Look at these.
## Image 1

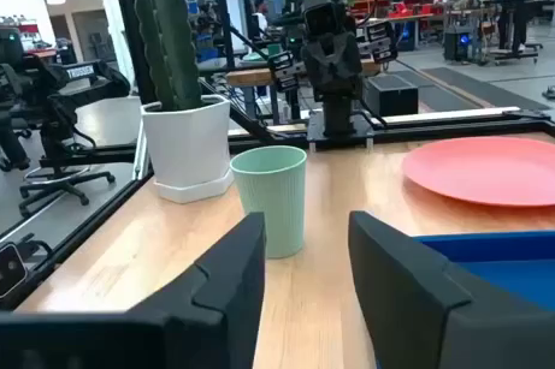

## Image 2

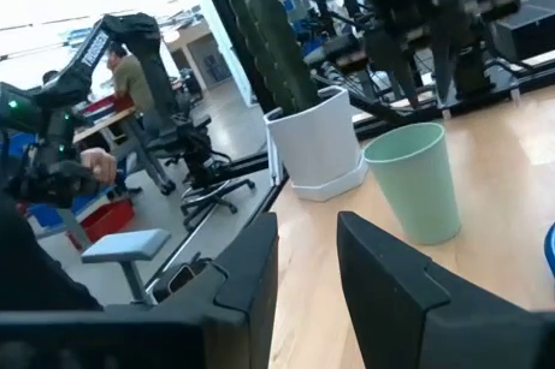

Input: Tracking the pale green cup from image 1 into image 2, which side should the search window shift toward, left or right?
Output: Right.
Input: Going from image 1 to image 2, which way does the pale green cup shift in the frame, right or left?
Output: Right.
